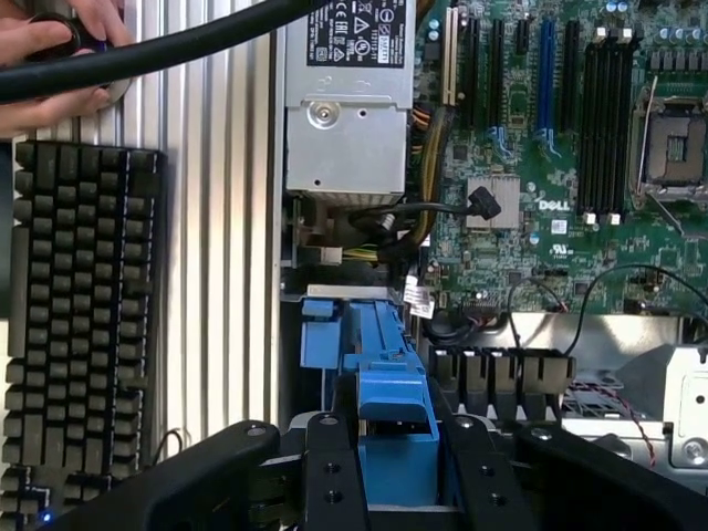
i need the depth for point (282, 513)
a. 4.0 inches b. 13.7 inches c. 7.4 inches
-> a
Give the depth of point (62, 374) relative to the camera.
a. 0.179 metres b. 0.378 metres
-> b
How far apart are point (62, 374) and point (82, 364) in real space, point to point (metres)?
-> 0.022 metres
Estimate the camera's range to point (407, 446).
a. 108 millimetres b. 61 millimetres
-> a
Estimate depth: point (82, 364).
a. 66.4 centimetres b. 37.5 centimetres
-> b
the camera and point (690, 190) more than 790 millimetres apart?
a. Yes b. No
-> b
